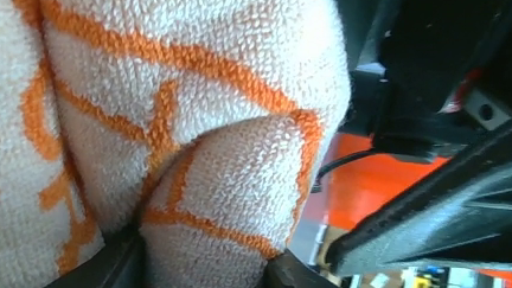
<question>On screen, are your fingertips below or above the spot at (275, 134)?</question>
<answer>The fingertips appear below the spot at (275, 134) in the image.</answer>
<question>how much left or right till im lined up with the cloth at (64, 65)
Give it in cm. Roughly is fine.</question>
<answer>Approximately 3 centimeters left.</answer>
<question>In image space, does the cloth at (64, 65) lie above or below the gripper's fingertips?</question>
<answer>The cloth at (64, 65) appears above the gripper's fingertips in the photo.</answer>
